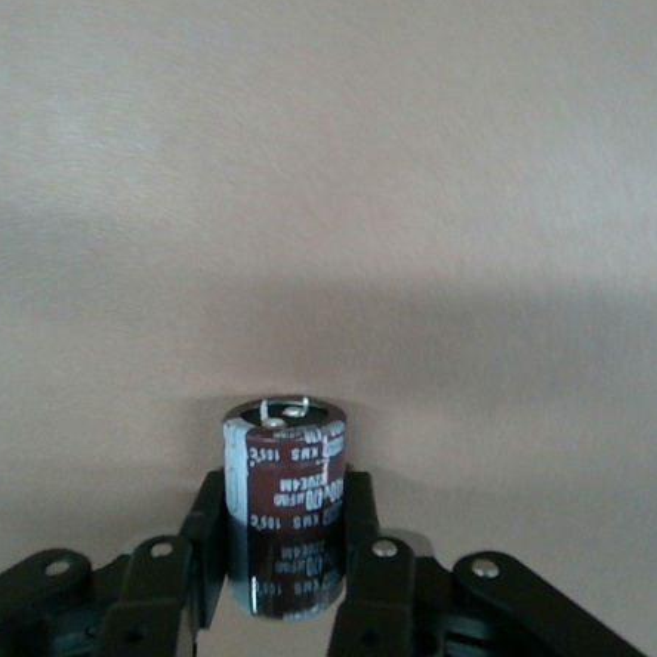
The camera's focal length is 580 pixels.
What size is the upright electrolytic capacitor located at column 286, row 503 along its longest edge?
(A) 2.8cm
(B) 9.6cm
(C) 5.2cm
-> C
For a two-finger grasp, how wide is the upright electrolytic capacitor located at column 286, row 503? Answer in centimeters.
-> 2.7cm
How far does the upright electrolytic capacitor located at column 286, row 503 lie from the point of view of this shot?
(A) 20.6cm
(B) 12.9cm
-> B
